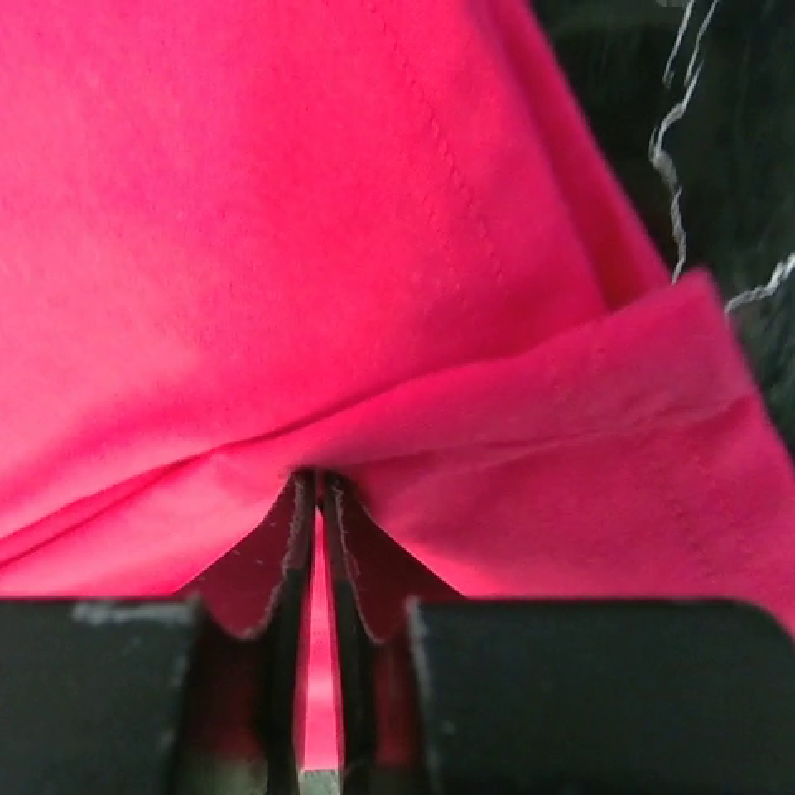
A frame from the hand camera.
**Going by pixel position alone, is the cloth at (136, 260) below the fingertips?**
No.

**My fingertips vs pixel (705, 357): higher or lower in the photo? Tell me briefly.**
In the photo, the fingertips appear lower than pixel (705, 357).

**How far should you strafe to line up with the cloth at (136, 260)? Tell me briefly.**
About 3.8 cm to the left, I think.

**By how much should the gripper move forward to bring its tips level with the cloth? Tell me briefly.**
Around 3.2 cm to go.

